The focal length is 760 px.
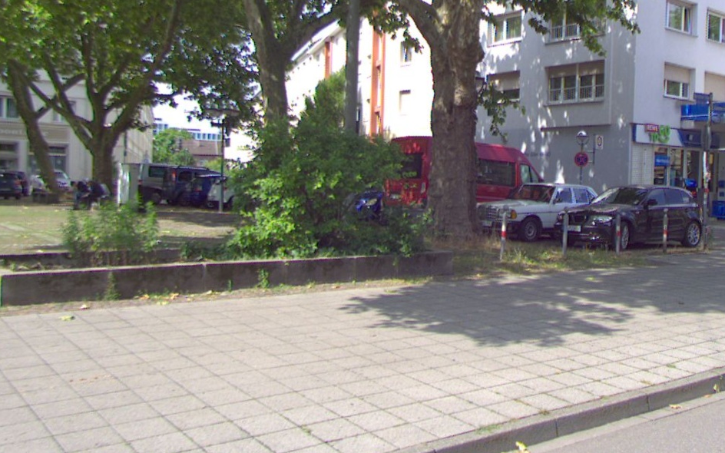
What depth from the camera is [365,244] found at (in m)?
10.4

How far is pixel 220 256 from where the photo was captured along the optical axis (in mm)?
10597

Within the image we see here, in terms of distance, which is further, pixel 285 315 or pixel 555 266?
pixel 555 266

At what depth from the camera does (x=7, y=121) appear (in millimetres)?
56562

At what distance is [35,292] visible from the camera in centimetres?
793

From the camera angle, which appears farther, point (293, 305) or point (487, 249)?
point (487, 249)

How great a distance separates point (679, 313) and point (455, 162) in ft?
21.9

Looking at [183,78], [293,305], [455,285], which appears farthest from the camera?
[183,78]

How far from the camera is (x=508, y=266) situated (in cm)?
1165

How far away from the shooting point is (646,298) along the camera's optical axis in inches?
366

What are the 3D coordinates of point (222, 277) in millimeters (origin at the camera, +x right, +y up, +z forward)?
(-1567, -553, 8989)

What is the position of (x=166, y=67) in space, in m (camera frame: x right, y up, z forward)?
(-8.98, 7.13, 36.49)

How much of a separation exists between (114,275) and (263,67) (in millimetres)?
13593

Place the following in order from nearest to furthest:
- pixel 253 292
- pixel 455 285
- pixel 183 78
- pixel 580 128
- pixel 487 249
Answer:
pixel 253 292, pixel 455 285, pixel 487 249, pixel 580 128, pixel 183 78

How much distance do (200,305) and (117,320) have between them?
101 centimetres

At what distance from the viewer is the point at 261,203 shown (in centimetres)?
1046

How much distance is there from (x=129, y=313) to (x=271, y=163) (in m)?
3.47

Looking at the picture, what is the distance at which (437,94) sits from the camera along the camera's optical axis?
14.4 m

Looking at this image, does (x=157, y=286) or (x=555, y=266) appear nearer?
(x=157, y=286)

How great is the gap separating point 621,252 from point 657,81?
18712mm

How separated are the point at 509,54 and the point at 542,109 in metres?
3.57

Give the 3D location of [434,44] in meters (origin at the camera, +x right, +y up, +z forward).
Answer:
(1.35, 3.28, 14.09)

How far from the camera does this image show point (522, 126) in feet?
115
